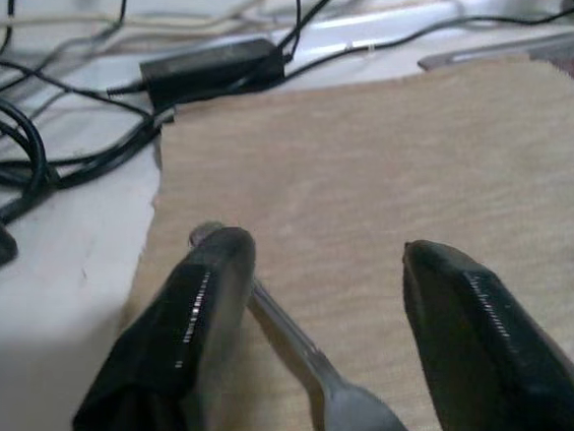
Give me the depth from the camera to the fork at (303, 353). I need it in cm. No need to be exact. 17 centimetres.
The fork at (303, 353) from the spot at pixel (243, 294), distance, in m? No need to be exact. 0.09 metres.
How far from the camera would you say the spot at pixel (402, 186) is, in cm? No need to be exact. 26 centimetres.
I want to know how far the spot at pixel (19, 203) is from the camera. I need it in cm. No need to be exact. 27 centimetres.
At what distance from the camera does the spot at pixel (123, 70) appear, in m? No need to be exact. 0.41 metres.
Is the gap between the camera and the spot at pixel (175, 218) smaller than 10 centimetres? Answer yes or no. No.
